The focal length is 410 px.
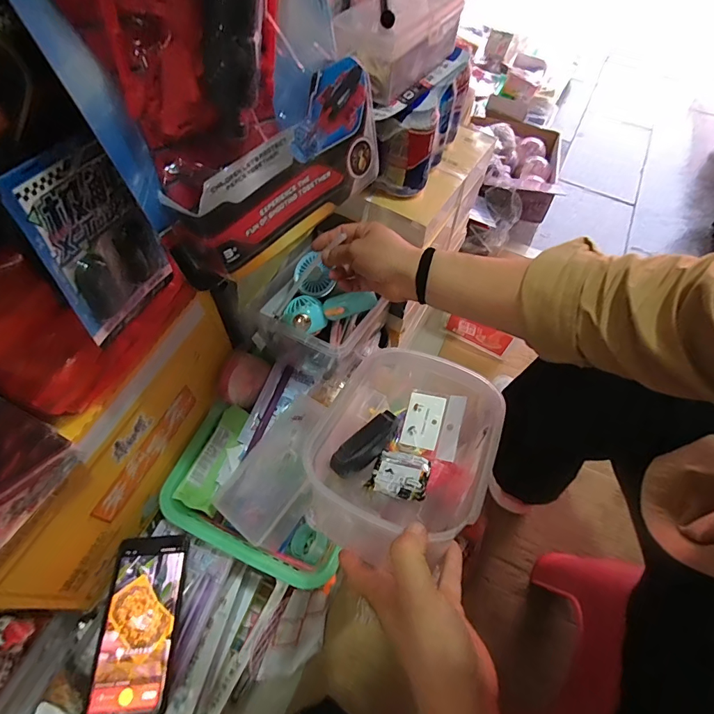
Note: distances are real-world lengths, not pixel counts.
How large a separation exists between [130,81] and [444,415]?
375mm

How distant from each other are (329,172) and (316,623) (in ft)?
2.100

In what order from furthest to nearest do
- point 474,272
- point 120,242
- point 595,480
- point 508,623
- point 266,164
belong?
point 595,480
point 508,623
point 474,272
point 120,242
point 266,164

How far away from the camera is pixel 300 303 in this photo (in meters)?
0.521

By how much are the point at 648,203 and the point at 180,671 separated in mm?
1806

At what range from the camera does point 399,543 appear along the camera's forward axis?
27.1 centimetres

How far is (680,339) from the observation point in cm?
27.9

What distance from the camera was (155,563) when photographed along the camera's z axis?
459 millimetres

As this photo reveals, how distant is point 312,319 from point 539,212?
0.866 metres

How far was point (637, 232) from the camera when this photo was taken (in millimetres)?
1364

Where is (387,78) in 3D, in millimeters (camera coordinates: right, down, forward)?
(34, -301, 445)

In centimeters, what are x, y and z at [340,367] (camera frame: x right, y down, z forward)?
(-2.2, 1.5, 55.4)

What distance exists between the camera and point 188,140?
22.4 cm

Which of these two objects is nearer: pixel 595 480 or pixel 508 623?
pixel 508 623

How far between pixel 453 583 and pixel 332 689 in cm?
41.3

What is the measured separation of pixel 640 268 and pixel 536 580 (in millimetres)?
557

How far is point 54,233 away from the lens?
0.236m

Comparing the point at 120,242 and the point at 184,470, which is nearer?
the point at 120,242

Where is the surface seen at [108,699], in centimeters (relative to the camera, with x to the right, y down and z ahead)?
(-23.5, 32.5, 38.9)

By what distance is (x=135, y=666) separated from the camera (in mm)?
405

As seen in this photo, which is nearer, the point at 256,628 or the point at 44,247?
the point at 44,247

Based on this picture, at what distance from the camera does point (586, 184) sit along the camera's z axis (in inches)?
58.30

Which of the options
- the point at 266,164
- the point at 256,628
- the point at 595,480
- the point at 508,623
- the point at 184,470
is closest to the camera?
the point at 266,164
